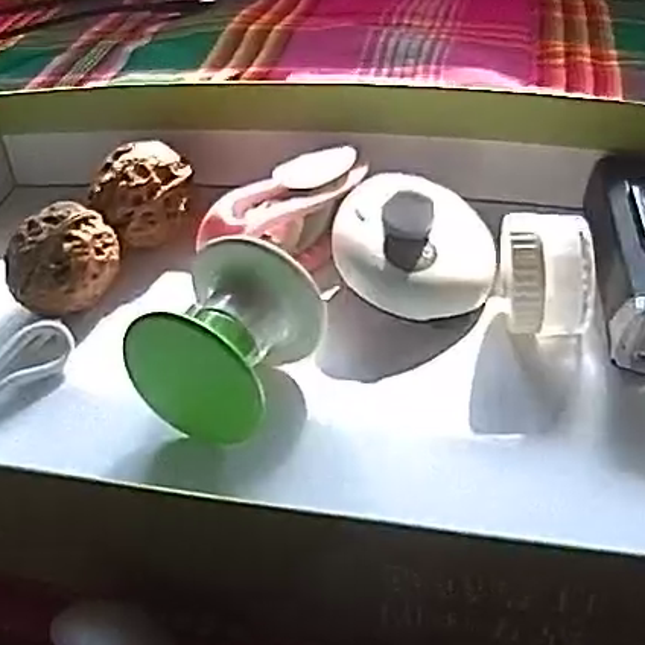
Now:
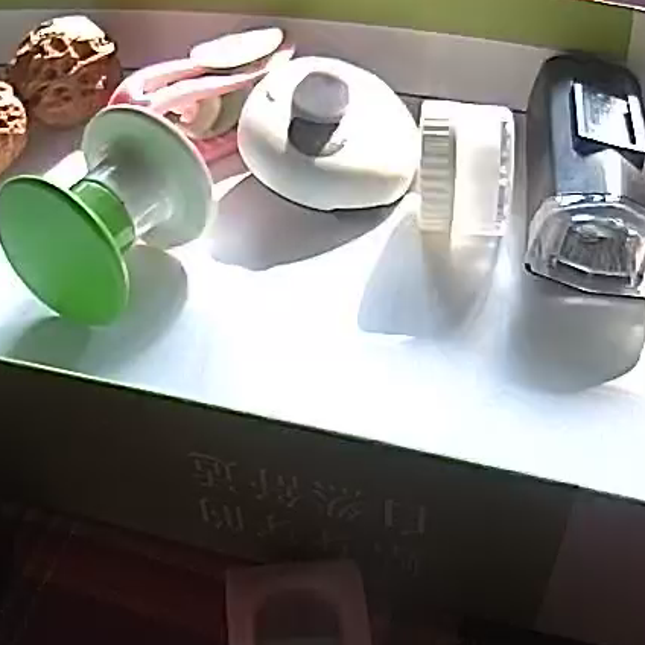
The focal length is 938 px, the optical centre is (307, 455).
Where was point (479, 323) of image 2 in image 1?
[576, 416]
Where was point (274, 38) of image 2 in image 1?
[348, 157]
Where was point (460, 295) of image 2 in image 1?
[555, 392]
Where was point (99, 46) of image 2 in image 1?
[178, 170]
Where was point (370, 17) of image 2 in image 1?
[428, 129]
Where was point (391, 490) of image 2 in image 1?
[565, 583]
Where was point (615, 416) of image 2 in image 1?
out of view
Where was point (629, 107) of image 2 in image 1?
out of view
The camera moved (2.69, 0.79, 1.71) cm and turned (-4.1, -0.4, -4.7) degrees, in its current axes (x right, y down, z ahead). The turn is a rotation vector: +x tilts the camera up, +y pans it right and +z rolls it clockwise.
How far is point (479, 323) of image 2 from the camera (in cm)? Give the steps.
In image 1: (576, 416)
Lens distortion: too large to triangulate
Depth: about 17.5 cm
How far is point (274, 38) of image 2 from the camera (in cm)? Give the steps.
In image 1: (348, 157)
Lens distortion: too large to triangulate
Depth: about 20.9 cm
